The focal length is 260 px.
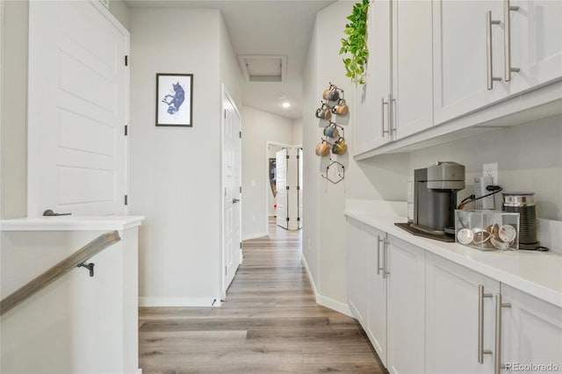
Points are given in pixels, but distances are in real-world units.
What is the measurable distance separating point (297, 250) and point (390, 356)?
305cm

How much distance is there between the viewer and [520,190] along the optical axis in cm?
109

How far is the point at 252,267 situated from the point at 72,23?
3.06 m

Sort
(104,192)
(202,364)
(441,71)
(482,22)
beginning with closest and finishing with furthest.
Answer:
(482,22) < (441,71) < (202,364) < (104,192)

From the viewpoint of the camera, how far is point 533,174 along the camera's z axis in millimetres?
1037

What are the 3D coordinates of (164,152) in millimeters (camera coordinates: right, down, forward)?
(-1135, -338, 2537)

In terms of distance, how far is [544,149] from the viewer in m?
0.99

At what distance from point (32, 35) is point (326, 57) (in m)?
2.12

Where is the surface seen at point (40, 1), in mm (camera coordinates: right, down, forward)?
(-1415, -1094, 1533)

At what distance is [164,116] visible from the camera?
253cm

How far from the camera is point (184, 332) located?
2.07m

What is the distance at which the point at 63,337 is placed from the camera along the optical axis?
1340 mm

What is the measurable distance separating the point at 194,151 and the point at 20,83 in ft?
4.23

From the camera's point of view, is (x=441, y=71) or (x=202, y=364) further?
(x=202, y=364)

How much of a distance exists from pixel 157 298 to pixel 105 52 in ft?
7.39

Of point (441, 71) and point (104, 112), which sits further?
point (104, 112)

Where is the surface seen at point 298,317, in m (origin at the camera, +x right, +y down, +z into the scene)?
(0.15, 1.13, 2.26)

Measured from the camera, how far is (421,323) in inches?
44.2

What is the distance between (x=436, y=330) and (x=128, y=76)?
3.00 m

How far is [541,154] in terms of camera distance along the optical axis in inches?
39.6

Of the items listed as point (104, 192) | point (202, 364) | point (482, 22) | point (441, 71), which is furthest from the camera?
point (104, 192)

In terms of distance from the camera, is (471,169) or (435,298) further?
(471,169)

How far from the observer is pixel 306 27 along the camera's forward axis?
291 cm
